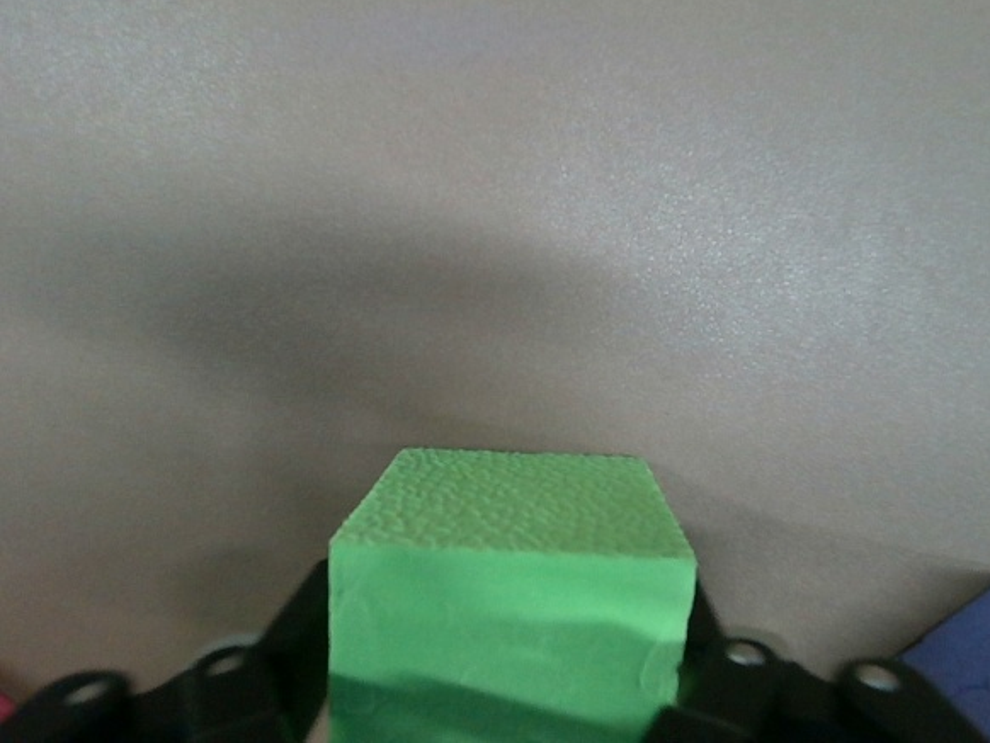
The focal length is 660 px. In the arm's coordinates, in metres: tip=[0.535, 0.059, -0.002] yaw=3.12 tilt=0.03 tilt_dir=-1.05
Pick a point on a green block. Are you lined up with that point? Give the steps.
Green block: at (512, 609)
Where the gripper would land: (504, 577)
Offset right in the picture ≈ 0.006 m
Offset up in the picture ≈ 0.022 m (measured parallel to the ground, though from here the point appears below the landing spot)
Picture right, in the arm's axes = (cos(yaw), sin(yaw)) = (cos(3.12), sin(3.12)) = (-1.000, 0.022)
Picture up, in the arm's axes = (-sin(yaw), cos(yaw)) = (-0.022, -1.000)
Move = offset right × picture right + offset up × picture up = 0.006 × (-1.000, 0.022) + 0.022 × (-0.022, -1.000) = (-0.006, -0.022) m
New position = tip + move = (0.535, 0.059) + (-0.006, -0.022) = (0.529, 0.037) m
Distance to move = √((-0.006)² + (-0.022)²) = 0.023 m
Lined up (within 0.02 m)? 0.023 ≥ 0.02, so no
